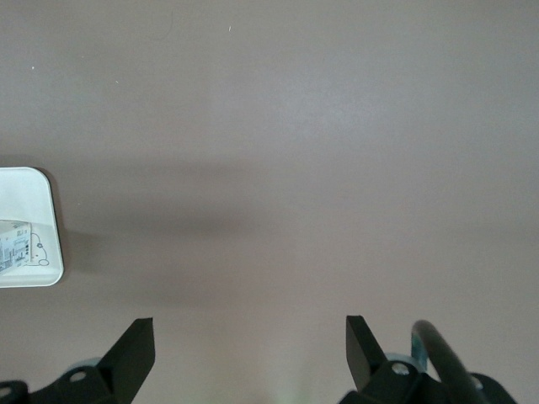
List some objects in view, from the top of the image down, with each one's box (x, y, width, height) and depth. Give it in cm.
- white plastic tray: [0, 167, 63, 121], 56.4 cm
- small white box: [0, 221, 31, 51], 54.2 cm

